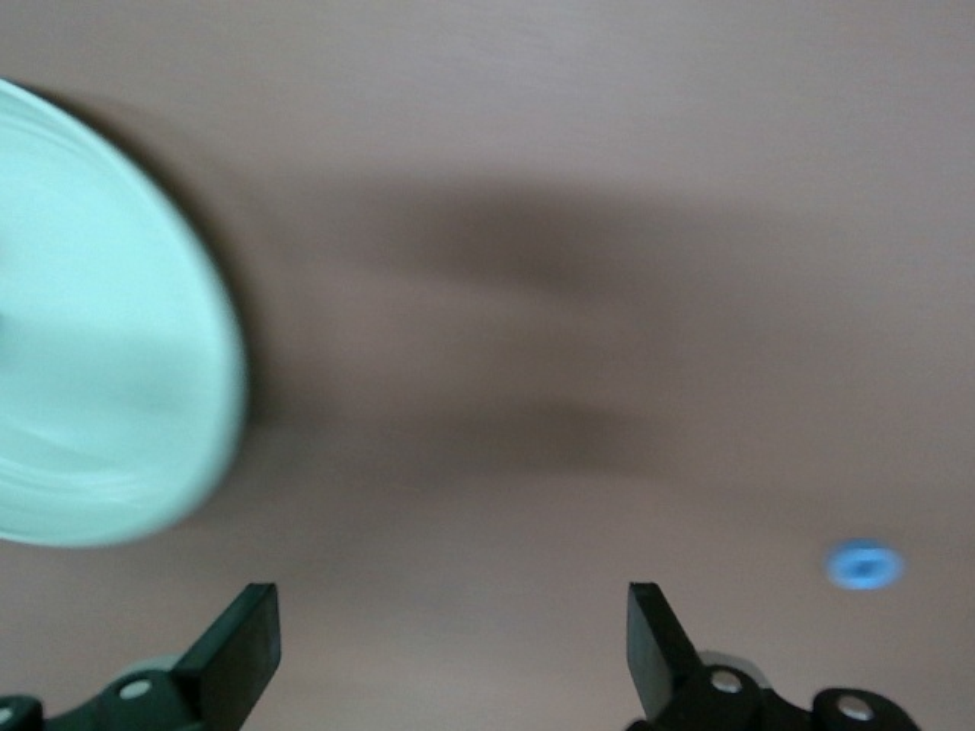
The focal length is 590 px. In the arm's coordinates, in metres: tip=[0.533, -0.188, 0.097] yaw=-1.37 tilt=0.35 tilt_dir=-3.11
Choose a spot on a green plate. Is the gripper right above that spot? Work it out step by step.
Green plate: pixel (92, 337)
Spot straight below the gripper: (482, 413)
Gap right in the image ≈ -0.166 m
Gap up in the image ≈ 0.037 m
Image right, in the arm's axes = (cos(yaw), sin(yaw)) = (cos(-1.37), sin(-1.37)) = (0.199, -0.980)
Image up, in the arm's axes = (-sin(yaw), cos(yaw)) = (0.980, 0.199)
Move = gap right · image right + gap up · image up = -0.166 · (0.199, -0.980) + 0.037 · (0.980, 0.199) = (0.003, 0.170) m
Goal = tip + move = (0.533, -0.188) + (0.003, 0.170) = (0.536, -0.018) m
Distance to move = √(0.003² + 0.170²) = 0.170 m
Lined up (within 0.02 m)? 0.170 ≥ 0.02, so no
